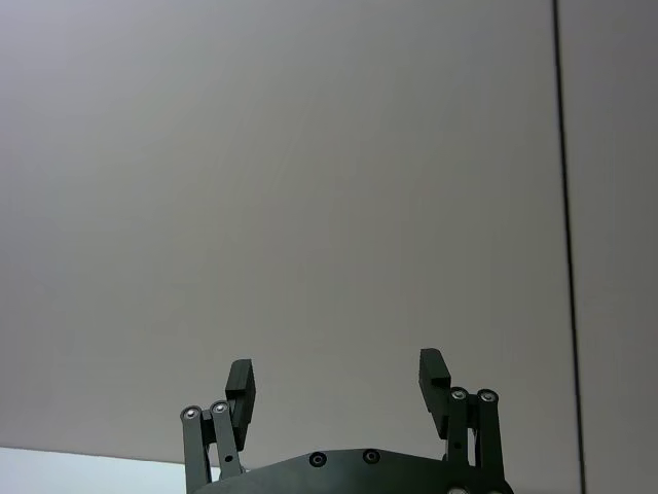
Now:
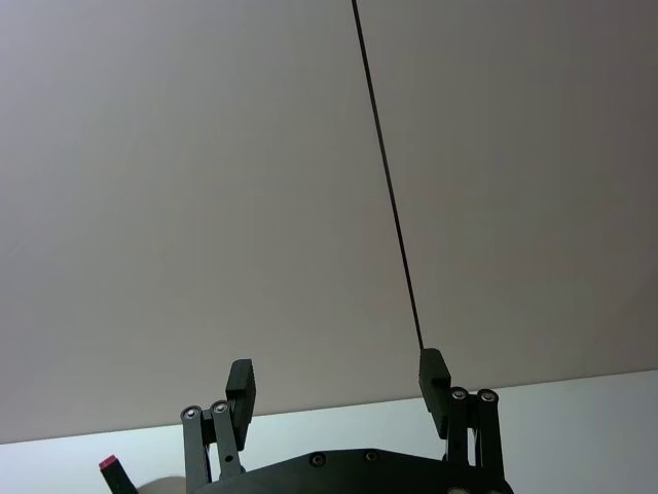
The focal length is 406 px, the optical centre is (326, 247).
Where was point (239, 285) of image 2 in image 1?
[351, 322]
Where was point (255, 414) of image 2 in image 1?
hidden
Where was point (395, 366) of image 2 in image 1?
[539, 452]
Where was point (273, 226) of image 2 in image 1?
[405, 258]
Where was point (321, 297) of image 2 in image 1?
[452, 351]
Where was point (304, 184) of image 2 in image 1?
[453, 210]
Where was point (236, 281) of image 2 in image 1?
[349, 317]
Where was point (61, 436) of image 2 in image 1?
[132, 457]
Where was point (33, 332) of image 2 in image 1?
[120, 343]
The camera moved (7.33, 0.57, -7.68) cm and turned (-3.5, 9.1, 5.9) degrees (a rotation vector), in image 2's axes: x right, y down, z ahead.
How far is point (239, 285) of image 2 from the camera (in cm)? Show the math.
Same point in image 1: (351, 322)
Lens distortion: small
With the camera's turn undone = (351, 322) rotated by (3.5, -9.1, -5.9) degrees = (293, 297)
Disparity in x = 293 − 239 = 54 px
Pixels from centre = 293 − 326 = -33 px
Depth = (focal length × move right − pixels from centre × move ahead) / disparity = (406 × 7.33 − (-33) × (-7.68)) / 54 = (2975.98 − 253.44) / 54 = 2722.54 / 54 = 50.4 cm
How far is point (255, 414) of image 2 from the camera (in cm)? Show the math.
Same point in image 1: hidden, so can't triangulate
Estimated depth ≈ 56.5 cm
